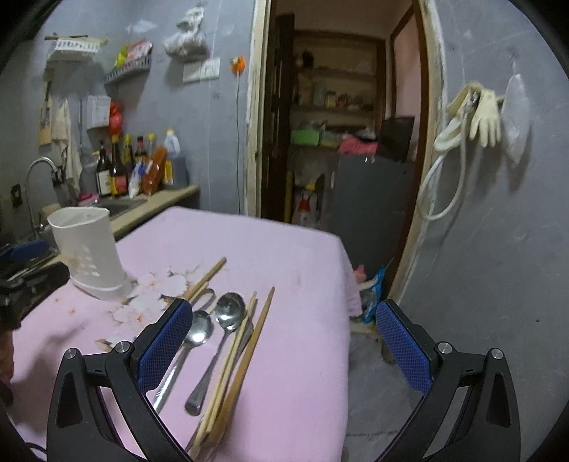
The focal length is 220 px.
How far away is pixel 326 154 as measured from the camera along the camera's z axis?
6.297 ft

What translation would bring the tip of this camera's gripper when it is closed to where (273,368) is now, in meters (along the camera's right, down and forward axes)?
(-0.010, 0.098, 0.065)

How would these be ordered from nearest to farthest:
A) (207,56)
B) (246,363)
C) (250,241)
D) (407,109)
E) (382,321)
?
(382,321), (246,363), (250,241), (207,56), (407,109)

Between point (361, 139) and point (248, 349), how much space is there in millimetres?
1873

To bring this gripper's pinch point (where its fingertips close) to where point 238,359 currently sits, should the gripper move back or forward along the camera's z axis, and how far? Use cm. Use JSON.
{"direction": "forward", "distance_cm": 7.1}

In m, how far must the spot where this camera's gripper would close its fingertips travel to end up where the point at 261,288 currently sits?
0.193

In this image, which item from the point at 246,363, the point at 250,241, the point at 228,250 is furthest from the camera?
the point at 250,241

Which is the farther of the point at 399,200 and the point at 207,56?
the point at 399,200

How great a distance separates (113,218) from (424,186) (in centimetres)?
100.1

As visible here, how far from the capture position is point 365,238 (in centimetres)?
123.6

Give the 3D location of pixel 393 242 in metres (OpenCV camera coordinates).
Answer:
(0.679, 0.035, 1.212)

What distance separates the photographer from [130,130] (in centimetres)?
79.4

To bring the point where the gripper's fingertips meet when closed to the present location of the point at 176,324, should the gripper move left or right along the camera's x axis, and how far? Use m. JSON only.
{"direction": "left", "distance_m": 0.049}

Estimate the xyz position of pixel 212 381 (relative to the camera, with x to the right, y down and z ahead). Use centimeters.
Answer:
(-6.9, 14.3, 17.4)

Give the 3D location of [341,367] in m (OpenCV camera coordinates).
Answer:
(0.062, 0.137, 0.195)

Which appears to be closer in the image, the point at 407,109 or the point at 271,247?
the point at 271,247

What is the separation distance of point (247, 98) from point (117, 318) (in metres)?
0.795

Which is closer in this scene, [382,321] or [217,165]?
[382,321]

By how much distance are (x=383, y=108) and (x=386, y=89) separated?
0.628 ft

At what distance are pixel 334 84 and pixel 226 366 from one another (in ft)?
7.223

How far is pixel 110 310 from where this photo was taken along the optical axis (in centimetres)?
22.9

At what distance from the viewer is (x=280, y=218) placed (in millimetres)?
1723

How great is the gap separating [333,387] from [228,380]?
0.336 feet

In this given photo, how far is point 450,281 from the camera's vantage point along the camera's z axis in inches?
25.20

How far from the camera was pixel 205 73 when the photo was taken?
648 millimetres

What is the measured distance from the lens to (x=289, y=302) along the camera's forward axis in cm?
28.8

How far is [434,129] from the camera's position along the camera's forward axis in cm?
61.3
